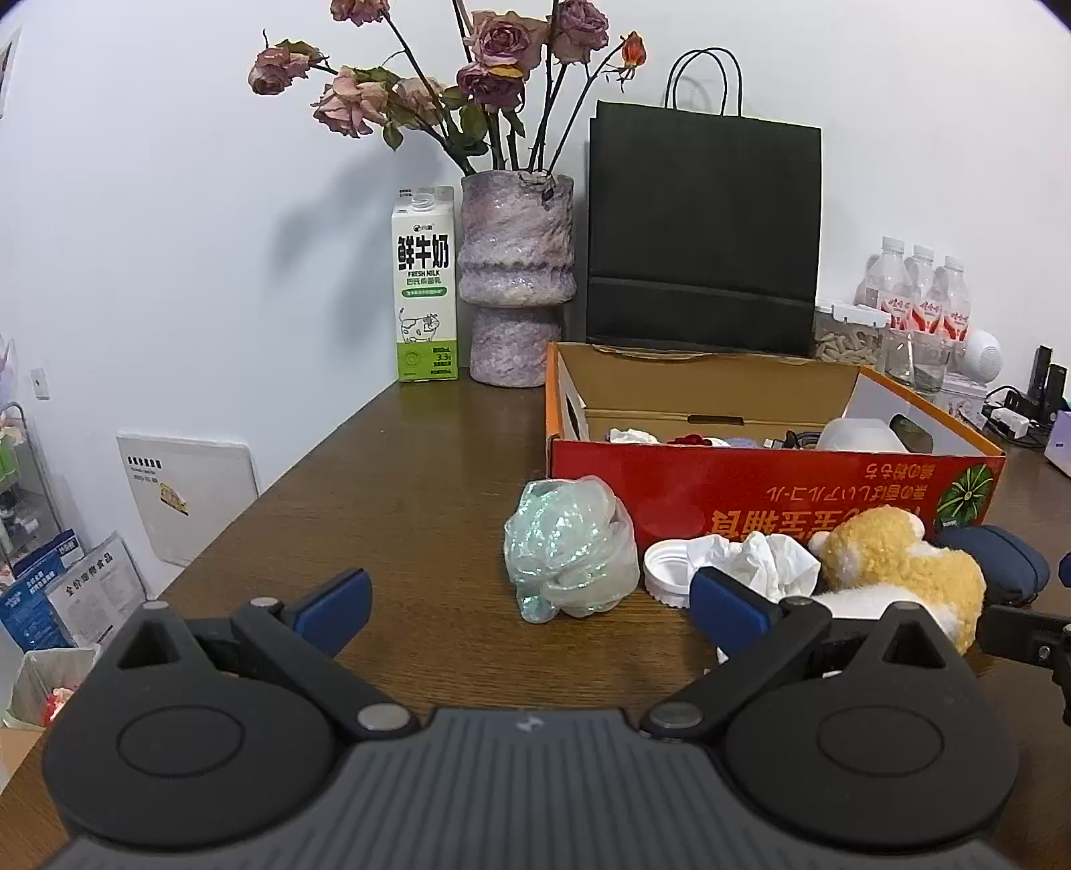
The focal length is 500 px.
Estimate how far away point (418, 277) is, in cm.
54.6
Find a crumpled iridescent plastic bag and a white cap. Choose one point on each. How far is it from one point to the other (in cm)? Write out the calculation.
Crumpled iridescent plastic bag: at (569, 549), depth ≈ 20.7 cm
White cap: at (667, 569), depth ≈ 24.1 cm
Offset in the image plane ≈ 5.5 cm
Depth offset = 24.1 - 20.7 = 3.4 cm
Total distance = sqrt(offset in the image plane^2 + depth offset^2) = sqrt(5.5^2 + 3.4^2) = 6.5 cm
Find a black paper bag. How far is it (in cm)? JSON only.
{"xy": [703, 228], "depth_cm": 47.7}
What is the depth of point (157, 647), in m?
0.072
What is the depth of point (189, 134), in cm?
57.9
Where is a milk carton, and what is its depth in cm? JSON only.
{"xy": [426, 285], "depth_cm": 55.1}
